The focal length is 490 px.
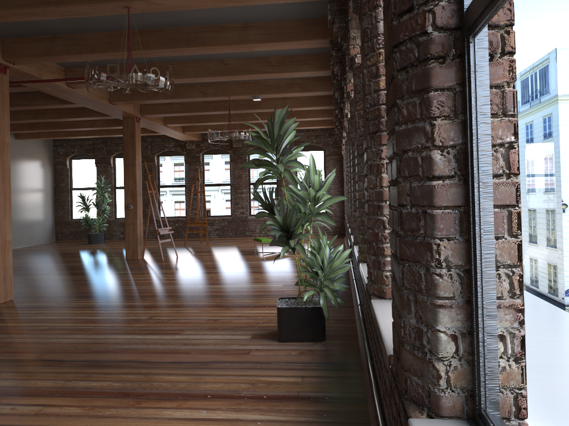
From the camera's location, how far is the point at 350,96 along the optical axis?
620cm

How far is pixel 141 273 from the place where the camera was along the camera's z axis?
8.55 m

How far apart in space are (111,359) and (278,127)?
2366 mm

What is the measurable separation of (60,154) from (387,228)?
50.6 feet

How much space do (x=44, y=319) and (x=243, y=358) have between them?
272 centimetres

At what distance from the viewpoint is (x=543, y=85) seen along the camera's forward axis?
81cm

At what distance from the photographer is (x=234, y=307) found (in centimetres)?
575

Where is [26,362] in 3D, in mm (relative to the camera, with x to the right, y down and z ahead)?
(-2061, 1381, 3940)

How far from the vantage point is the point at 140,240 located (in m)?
10.7

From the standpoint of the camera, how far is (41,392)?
3.31 meters

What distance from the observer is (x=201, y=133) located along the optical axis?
607 inches

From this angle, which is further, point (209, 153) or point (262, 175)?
point (209, 153)

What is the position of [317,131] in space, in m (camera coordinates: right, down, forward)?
(0.99, -1.79, 15.03)

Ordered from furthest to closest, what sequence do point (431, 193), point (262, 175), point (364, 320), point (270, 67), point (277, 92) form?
point (277, 92) → point (270, 67) → point (262, 175) → point (364, 320) → point (431, 193)

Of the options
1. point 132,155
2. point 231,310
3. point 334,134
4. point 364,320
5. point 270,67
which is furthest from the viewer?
point 334,134

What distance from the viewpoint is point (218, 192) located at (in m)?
15.5

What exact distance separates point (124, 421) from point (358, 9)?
9.49 ft

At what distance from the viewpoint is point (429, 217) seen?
1.29 m

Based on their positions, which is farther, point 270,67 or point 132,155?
point 132,155

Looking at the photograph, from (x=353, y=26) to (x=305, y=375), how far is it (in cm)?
284

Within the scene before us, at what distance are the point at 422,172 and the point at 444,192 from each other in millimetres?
85

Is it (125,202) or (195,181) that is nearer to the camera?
(125,202)

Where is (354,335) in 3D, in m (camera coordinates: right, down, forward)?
(0.64, 1.32, 4.46)
